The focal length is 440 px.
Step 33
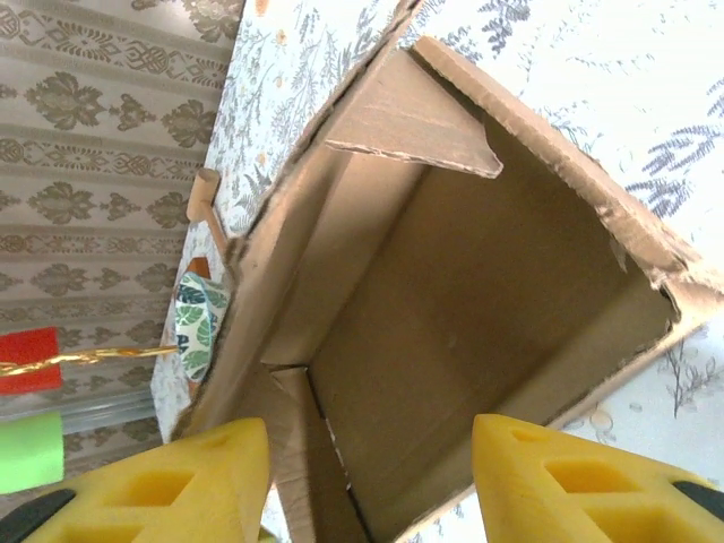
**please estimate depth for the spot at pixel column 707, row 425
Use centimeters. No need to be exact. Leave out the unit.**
17

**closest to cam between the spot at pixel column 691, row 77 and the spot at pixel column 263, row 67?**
spot at pixel column 691, row 77

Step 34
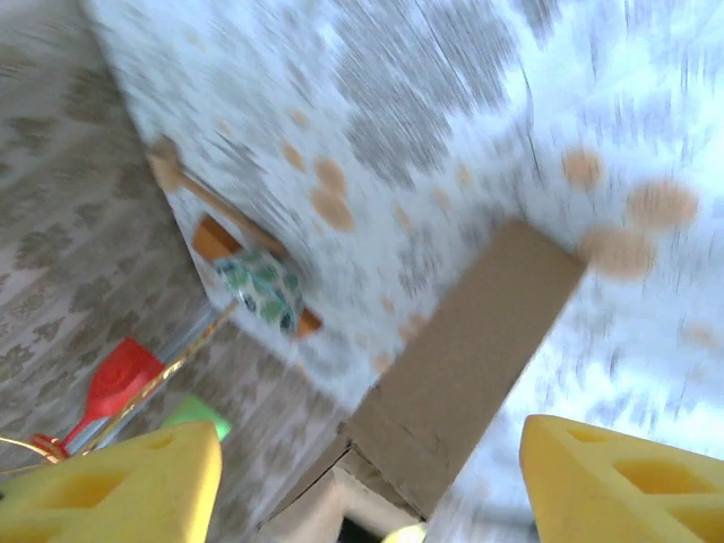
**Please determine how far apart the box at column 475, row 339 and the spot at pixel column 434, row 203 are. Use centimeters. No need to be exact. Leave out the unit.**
11

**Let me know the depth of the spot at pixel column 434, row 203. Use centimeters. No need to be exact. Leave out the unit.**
29

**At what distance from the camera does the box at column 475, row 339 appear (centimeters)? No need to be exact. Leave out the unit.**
22

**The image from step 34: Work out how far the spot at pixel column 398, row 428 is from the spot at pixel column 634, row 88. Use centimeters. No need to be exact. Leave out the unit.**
17

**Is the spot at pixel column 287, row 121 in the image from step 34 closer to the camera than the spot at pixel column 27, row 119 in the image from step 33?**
yep

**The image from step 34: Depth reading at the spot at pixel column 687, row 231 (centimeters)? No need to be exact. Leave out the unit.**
20

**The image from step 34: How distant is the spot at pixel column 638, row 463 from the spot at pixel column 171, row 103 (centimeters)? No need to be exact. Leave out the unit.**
45

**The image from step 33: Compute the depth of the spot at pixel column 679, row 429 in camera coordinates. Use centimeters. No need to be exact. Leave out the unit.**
17

